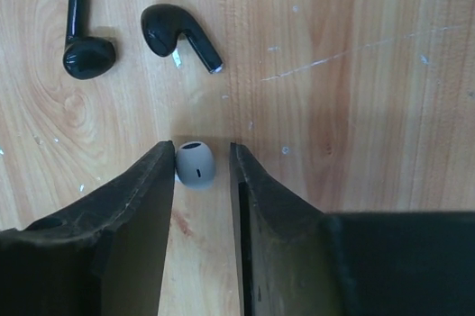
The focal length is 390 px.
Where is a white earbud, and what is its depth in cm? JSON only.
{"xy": [196, 162], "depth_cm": 14.6}
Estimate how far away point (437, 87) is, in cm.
12.7
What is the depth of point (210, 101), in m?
0.14
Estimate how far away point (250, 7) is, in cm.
12.9
